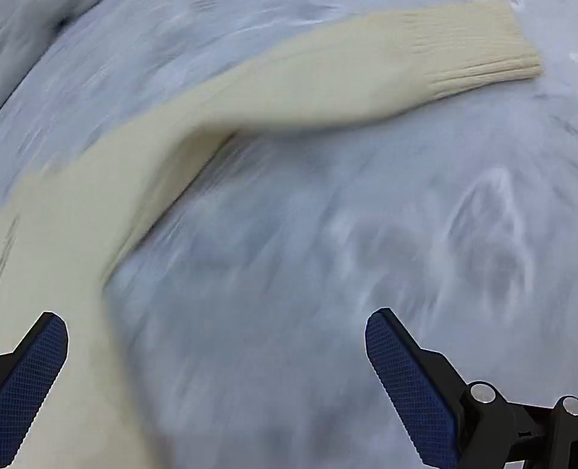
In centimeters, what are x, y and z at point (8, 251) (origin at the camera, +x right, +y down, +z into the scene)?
(-35.3, 2.7, 38.0)

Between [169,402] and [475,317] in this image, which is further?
[169,402]

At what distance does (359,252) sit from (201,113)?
5.65 inches

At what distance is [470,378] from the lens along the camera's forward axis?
0.541ft

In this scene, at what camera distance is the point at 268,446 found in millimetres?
186

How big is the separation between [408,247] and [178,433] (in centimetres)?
17.9

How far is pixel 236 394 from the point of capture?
20.7 cm

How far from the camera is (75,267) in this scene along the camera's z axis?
1.012 ft

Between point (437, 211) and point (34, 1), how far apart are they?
0.957m

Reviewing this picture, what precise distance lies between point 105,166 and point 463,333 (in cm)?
35.5

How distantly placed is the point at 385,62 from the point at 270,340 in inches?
8.56

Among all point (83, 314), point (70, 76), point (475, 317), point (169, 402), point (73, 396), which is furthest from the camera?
point (70, 76)

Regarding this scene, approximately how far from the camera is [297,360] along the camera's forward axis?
0.203m

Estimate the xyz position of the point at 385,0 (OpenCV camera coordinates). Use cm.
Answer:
(10.0, -21.1, 29.2)

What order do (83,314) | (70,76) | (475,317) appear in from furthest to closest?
1. (70,76)
2. (83,314)
3. (475,317)

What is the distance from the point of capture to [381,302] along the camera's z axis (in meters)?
0.199

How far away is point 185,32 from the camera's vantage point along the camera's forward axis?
1.340 ft

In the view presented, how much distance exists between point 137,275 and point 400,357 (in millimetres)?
230

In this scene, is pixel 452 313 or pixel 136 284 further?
pixel 136 284

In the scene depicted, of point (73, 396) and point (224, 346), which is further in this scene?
point (73, 396)

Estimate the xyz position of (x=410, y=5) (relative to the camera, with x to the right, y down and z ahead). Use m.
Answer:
(0.119, -0.198, 0.277)

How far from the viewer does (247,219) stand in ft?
0.838

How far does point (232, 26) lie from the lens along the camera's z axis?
0.370 m
